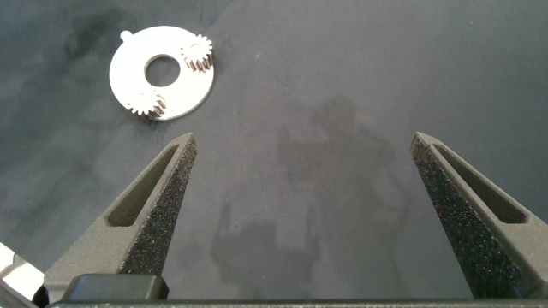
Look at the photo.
Q: How far away from the viewer does the gear at 199,56 sit in inches? Roughly is fine. Tell me briefly.
A: Depth: 14 inches.
Q: Determine whether the gear at 199,56 is narrower than 4 inches. Yes or no?
A: Yes.
